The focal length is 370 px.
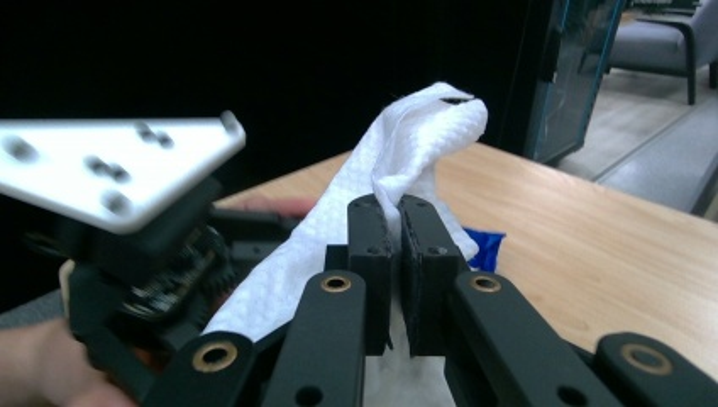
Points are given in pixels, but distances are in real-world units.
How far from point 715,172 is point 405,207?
182.1 cm

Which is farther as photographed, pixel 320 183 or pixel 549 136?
pixel 549 136

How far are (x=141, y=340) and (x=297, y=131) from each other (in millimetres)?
1090

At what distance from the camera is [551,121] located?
5.386 ft

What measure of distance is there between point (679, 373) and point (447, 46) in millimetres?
1508

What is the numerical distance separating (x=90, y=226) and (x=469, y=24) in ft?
4.735

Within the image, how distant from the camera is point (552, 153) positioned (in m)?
1.763

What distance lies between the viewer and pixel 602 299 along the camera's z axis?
0.328 meters

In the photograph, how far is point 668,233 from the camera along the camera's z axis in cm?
40.0

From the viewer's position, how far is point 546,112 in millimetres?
1513

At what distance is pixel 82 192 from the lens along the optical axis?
0.347 feet

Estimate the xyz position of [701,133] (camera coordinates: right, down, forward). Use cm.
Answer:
(198.5, -40.4, 211.0)

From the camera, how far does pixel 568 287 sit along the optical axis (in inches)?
13.49

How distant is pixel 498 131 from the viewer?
142.3cm

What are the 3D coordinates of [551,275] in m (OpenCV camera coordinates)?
(0.188, 0.070, 0.356)

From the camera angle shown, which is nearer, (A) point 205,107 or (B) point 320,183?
(B) point 320,183

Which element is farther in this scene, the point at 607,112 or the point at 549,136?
the point at 607,112
